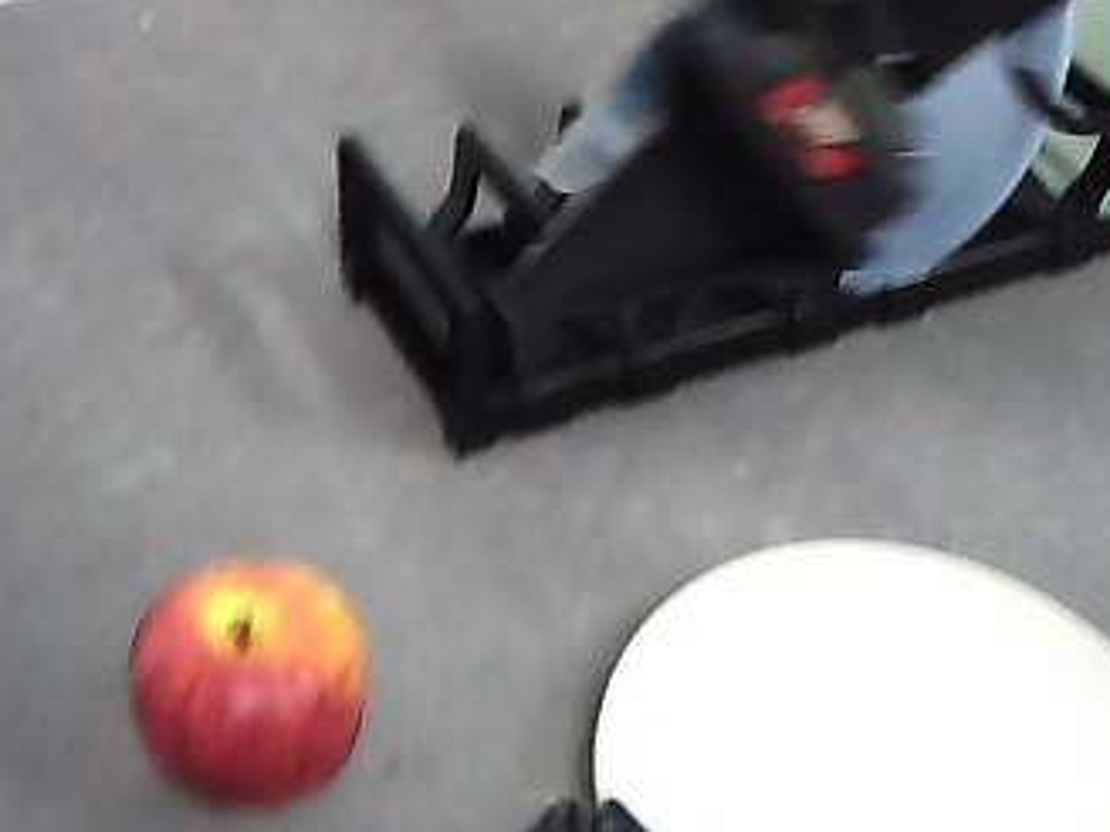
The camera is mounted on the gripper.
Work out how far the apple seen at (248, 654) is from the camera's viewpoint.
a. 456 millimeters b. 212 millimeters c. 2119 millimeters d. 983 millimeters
a
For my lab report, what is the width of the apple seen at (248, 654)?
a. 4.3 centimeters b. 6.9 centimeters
b
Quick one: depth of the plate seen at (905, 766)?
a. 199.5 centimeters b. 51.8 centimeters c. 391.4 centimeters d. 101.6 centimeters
b
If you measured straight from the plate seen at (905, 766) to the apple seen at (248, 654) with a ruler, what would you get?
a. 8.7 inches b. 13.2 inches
a
